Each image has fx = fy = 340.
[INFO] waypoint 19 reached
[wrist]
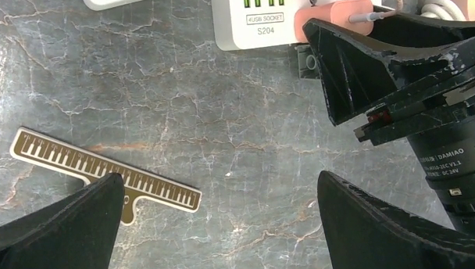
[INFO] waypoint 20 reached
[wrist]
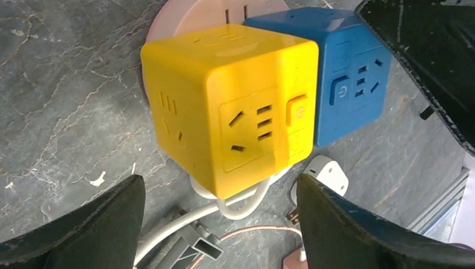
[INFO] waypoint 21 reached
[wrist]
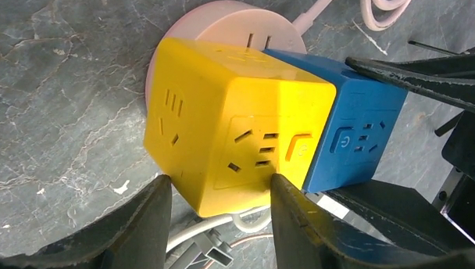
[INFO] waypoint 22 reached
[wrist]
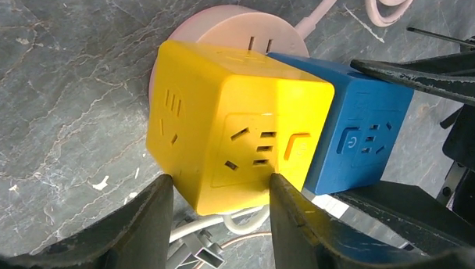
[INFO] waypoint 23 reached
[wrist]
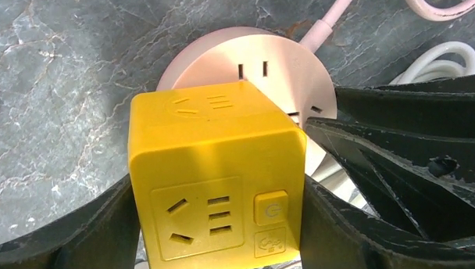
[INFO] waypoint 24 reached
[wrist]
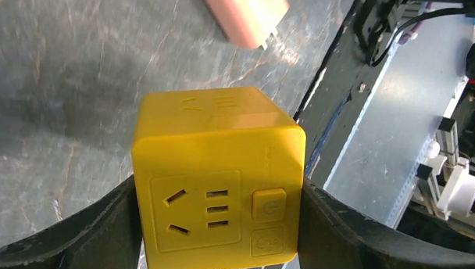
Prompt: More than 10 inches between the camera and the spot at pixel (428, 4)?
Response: Yes.

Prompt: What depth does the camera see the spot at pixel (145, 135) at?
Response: 4.2 inches.

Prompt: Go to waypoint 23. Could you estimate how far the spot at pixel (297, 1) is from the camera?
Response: 7.5 inches.

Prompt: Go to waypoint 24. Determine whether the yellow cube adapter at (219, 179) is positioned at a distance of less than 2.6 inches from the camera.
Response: No.

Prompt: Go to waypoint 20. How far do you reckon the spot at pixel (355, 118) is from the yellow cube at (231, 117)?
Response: 3.4 inches.

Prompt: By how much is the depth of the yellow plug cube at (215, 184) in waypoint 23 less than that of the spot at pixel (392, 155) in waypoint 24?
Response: 17.9 inches.

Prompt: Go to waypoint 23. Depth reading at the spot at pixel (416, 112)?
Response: 6.0 inches.

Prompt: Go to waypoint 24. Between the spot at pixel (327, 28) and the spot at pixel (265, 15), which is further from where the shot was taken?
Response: The spot at pixel (327, 28).

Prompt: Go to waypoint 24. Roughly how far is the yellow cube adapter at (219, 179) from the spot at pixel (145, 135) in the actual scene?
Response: 1.1 inches.

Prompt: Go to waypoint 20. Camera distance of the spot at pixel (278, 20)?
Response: 6.7 inches.

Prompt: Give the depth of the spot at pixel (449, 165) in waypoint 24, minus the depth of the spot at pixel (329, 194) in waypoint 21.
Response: 25.2 inches.

